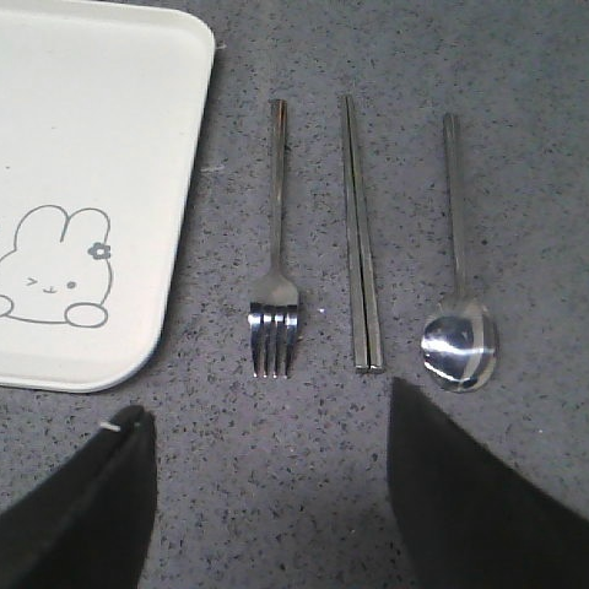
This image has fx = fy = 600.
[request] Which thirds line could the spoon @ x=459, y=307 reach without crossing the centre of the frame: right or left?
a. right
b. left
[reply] a.
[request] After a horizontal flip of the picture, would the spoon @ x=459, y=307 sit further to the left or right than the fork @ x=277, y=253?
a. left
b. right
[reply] a.
